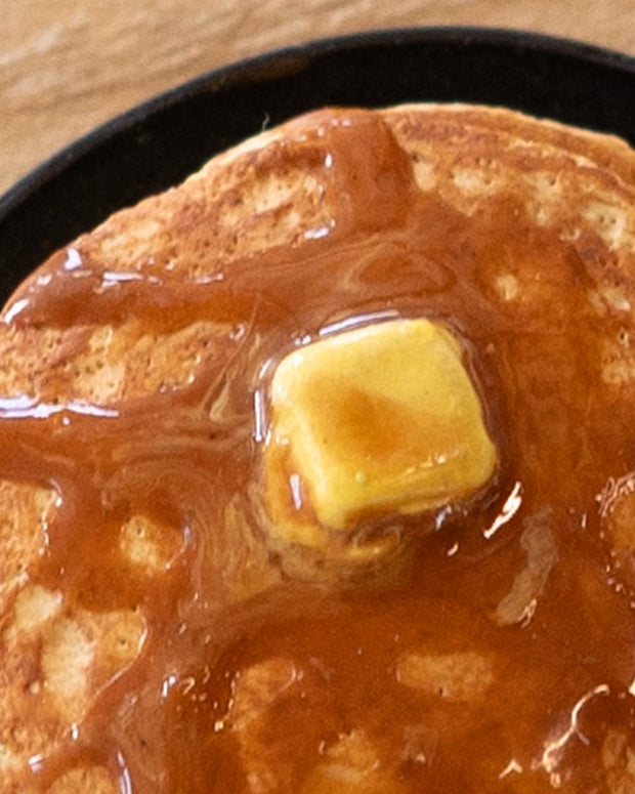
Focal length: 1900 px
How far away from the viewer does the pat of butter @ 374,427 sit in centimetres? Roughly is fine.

24

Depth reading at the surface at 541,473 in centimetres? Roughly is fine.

25

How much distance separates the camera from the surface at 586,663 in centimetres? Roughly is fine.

25

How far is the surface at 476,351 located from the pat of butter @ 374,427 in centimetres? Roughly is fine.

2

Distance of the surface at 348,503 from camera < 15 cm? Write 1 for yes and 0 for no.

0

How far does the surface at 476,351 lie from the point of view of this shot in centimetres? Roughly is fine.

25

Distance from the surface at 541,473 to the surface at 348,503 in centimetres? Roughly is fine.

3

